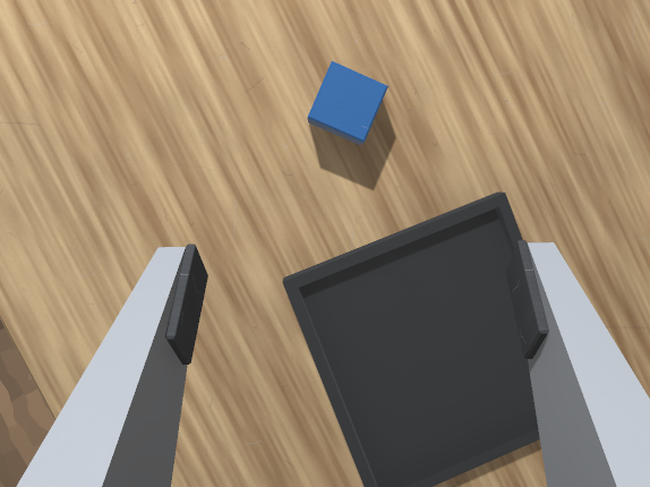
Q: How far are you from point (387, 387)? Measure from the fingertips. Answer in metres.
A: 0.147 metres
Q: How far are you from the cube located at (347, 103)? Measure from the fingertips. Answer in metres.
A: 0.109 metres
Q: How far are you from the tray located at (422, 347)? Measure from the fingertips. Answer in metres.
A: 0.141 metres
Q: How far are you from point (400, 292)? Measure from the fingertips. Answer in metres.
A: 0.129 metres
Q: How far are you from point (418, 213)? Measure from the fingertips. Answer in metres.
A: 0.129 metres
